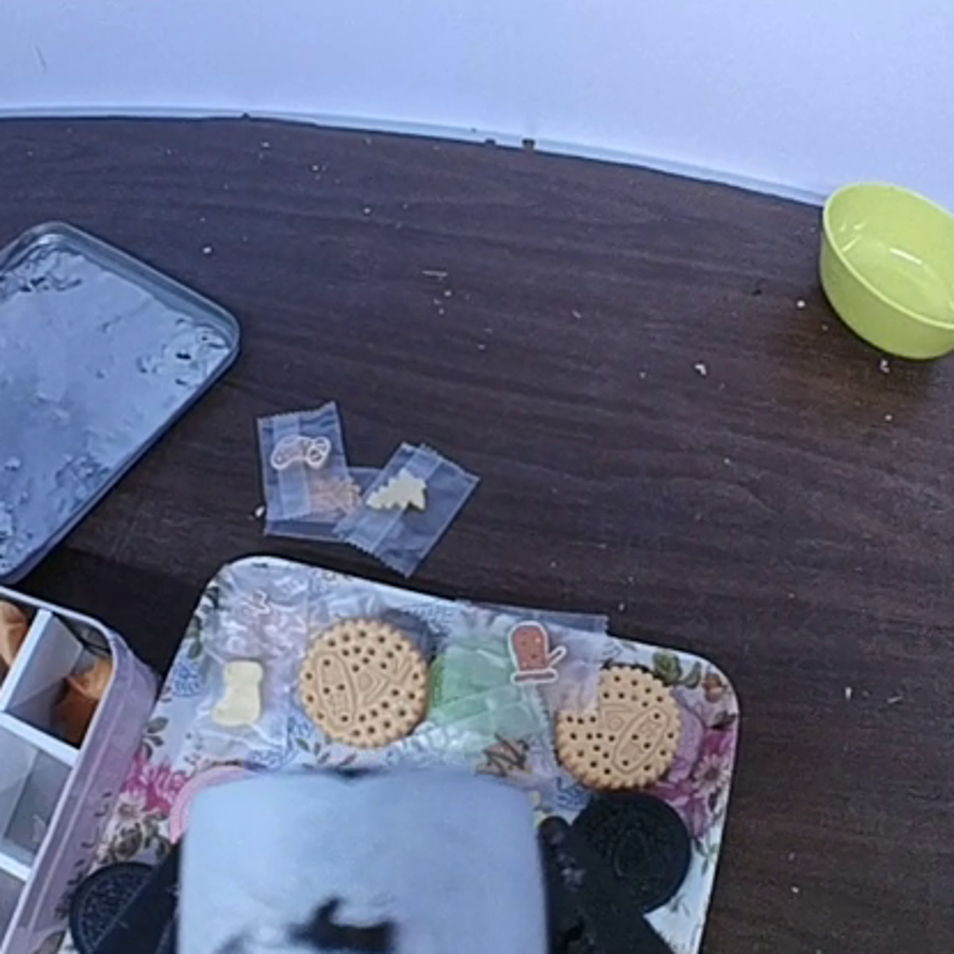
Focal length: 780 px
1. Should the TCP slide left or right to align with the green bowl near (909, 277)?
right
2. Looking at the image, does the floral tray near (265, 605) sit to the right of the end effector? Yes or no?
no
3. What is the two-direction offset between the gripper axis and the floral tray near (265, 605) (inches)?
1.6 in left / 3.6 in down
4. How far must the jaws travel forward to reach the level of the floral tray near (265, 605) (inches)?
roughly 7.2 in
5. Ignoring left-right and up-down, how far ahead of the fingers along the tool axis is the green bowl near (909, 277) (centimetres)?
roughly 31.8 cm
